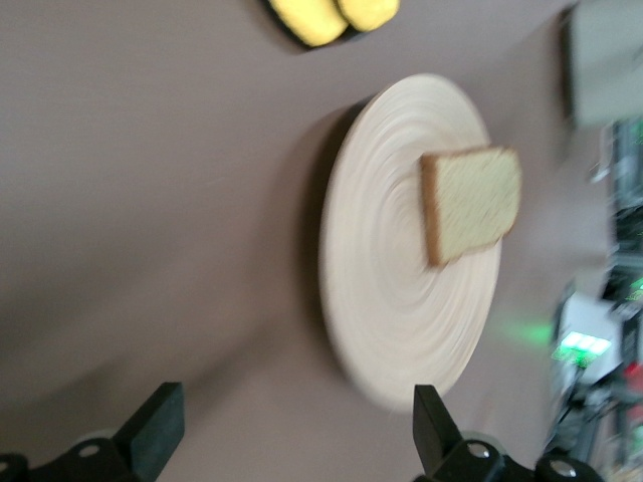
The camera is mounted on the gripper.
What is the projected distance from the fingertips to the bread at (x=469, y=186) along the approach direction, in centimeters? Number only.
24.7
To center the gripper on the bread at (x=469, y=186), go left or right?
right
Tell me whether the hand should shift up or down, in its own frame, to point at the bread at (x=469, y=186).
up
